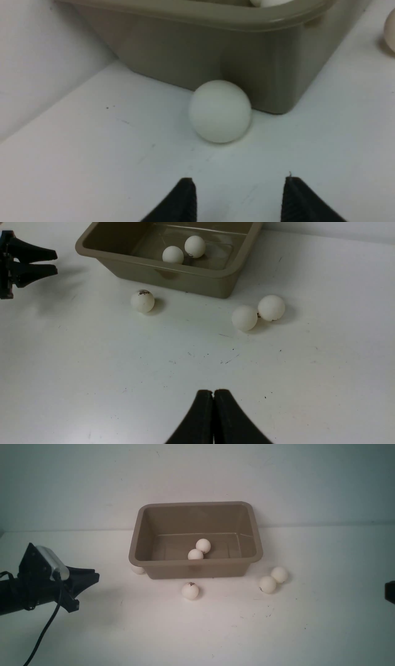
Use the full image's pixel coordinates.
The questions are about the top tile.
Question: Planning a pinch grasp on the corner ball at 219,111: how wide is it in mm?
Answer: 38 millimeters

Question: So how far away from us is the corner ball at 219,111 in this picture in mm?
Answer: 191 millimeters

